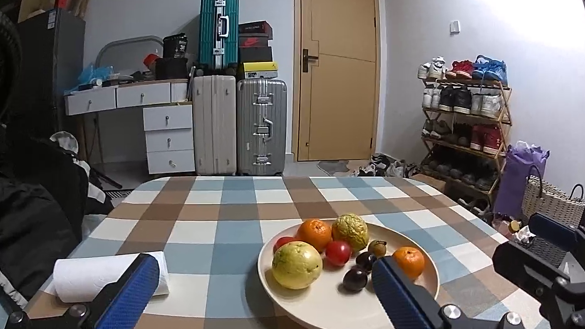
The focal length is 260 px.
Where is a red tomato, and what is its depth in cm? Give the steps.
Pixel: (337, 252)
Endpoints: (338, 240), (338, 266)
Apparent size = 266 - 240 = 26 px
Actual size ≈ 3.3 cm
Distance = focal length · actual size / apparent size = 260 · 3.3 / 26 = 33.0 cm
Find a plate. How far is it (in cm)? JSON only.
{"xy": [328, 310], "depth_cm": 23.8}
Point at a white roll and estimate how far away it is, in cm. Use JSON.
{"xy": [78, 280], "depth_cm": 21.3}
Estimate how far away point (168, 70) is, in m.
1.80
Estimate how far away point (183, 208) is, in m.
0.49
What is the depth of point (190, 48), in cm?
210.7
